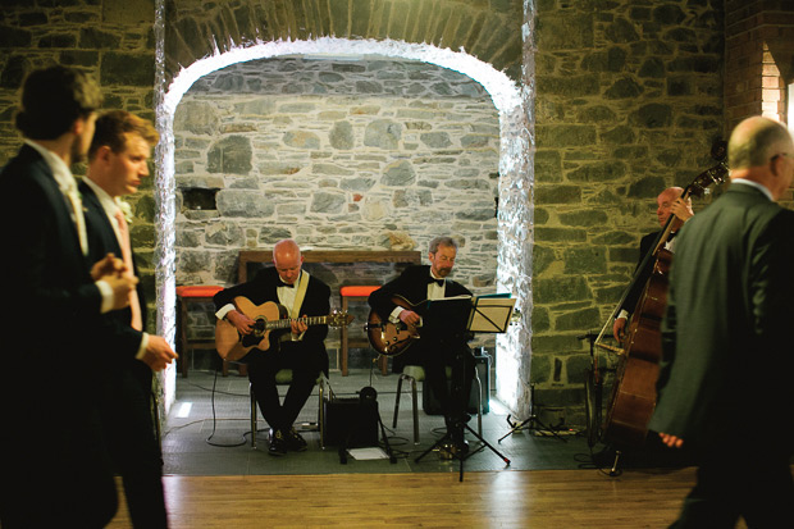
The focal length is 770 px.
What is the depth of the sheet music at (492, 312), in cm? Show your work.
Edges: (470, 314), (513, 314)
Physical size: about 25.6 cm
Size in pixels = 513 - 470 = 43 px
Distance from the camera = focal length * physical size / size in pixels = 770 * 25.6 / 43 = 458.4 cm
